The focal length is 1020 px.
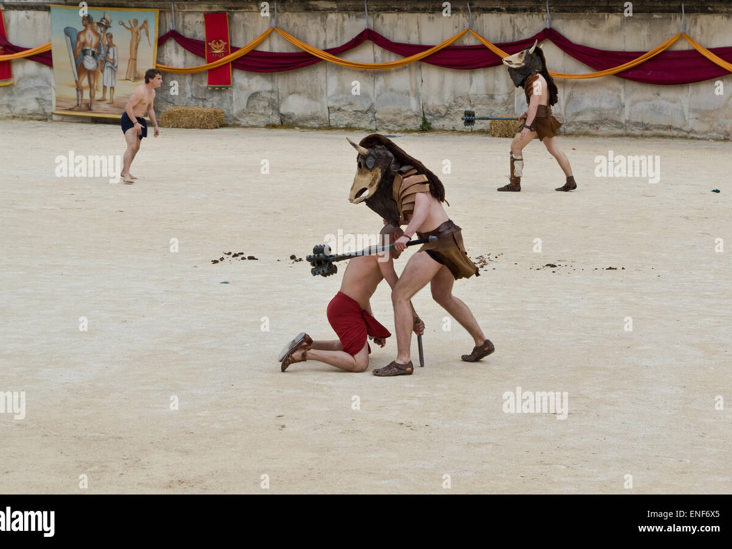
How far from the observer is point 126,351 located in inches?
280

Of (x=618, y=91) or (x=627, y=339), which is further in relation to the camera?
(x=618, y=91)

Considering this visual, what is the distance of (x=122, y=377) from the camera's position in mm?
6498

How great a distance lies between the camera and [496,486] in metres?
4.70

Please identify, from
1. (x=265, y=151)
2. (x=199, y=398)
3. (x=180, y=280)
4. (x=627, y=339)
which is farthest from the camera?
(x=265, y=151)

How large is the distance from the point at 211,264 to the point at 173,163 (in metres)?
8.51

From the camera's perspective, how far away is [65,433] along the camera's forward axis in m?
5.41

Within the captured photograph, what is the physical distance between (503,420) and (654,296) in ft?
12.2

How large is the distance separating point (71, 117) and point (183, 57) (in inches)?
139

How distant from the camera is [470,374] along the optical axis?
22.0ft

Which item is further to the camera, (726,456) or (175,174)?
(175,174)

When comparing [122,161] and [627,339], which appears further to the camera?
[122,161]

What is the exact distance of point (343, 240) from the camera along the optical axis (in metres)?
11.2

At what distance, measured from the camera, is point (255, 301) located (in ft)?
28.8

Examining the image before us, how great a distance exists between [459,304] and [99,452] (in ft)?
9.09

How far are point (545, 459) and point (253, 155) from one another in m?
15.5

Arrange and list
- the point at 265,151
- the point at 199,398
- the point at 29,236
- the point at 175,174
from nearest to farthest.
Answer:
the point at 199,398 < the point at 29,236 < the point at 175,174 < the point at 265,151

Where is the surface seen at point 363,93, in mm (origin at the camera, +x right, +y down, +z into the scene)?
(-61, -4574, 25704)

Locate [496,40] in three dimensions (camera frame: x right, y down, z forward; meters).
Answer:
(3.16, -5.68, 24.69)

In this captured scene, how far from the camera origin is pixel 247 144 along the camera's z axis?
71.9 ft

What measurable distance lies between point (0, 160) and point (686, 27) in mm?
15346

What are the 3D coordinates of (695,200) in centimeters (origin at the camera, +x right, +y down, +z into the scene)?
(467, -106, 1448)

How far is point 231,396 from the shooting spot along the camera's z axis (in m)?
6.13
